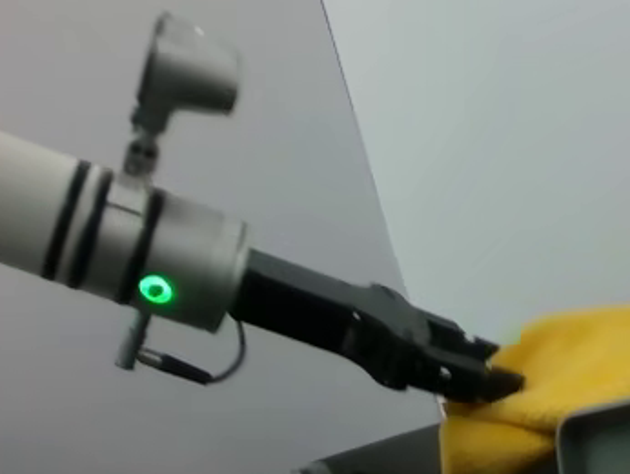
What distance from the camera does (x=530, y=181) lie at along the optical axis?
2.613 ft

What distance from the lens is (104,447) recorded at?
2.573ft

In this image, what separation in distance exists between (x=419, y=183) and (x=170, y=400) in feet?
0.87

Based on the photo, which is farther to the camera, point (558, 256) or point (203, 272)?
point (558, 256)

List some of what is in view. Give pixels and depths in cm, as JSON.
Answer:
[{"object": "towel", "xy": [587, 380], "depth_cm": 52.7}]

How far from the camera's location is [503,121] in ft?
2.66

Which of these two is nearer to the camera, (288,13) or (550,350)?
(550,350)

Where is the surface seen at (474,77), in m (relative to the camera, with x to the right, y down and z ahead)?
(0.120, -0.119, 0.831)

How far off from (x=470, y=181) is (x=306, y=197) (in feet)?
0.46

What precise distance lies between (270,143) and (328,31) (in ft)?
0.41

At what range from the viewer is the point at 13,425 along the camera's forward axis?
0.76 meters

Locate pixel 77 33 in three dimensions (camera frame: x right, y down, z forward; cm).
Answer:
(-17.3, -14.8, 85.1)

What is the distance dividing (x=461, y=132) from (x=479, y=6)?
0.309ft

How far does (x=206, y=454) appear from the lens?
819 millimetres

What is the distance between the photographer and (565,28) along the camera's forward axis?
2.462ft

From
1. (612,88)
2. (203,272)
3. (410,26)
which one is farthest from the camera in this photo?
(410,26)

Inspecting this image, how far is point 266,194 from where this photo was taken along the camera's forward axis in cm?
89.4

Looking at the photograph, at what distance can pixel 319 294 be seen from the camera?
520mm
